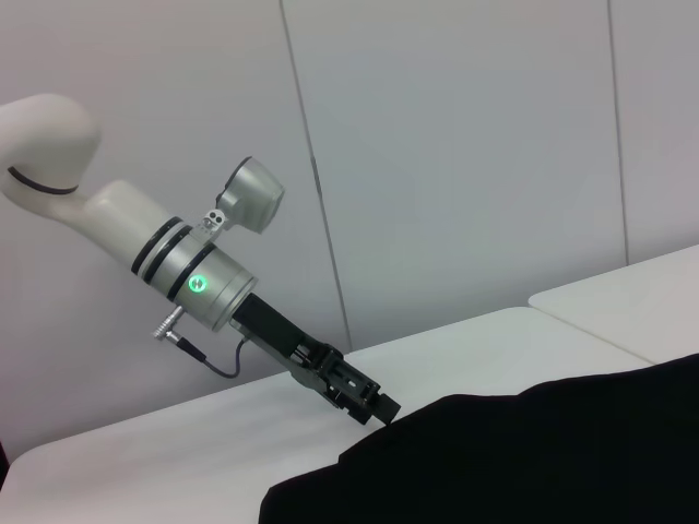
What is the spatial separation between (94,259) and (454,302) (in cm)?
43.3

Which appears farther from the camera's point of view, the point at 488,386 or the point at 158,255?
the point at 488,386

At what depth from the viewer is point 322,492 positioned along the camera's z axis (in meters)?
0.491

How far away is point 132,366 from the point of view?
0.761 metres

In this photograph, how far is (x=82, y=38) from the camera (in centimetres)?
67.9

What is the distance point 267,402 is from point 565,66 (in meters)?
0.526

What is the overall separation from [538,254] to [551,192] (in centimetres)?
8.1

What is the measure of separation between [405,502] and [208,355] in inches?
14.88

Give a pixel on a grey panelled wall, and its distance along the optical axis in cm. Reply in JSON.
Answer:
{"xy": [460, 164], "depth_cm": 80.5}

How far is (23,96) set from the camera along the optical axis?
679mm

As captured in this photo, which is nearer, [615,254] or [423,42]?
[423,42]

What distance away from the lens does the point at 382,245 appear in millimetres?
808

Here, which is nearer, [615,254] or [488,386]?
[488,386]

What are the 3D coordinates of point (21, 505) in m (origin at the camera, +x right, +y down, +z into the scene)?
(-0.292, 0.211, 0.583)

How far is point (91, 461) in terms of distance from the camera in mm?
640

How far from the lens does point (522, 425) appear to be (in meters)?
0.536

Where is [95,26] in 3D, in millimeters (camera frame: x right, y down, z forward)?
(-265, -242, 679)

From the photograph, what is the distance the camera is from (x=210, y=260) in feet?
1.615
